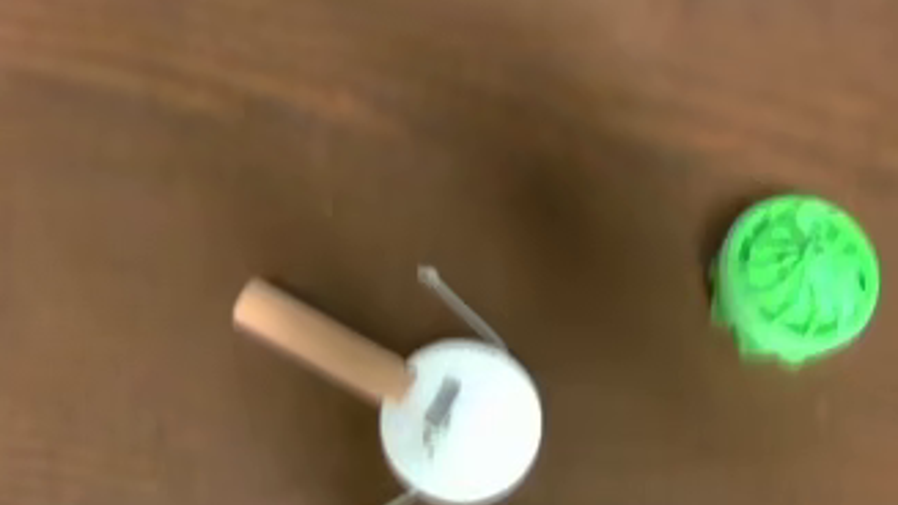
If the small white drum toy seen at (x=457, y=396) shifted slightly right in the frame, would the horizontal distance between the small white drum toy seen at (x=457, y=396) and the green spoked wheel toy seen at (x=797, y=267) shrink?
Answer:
Yes.
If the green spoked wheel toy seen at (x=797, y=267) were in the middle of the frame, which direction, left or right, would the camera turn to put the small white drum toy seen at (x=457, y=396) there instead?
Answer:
Left.
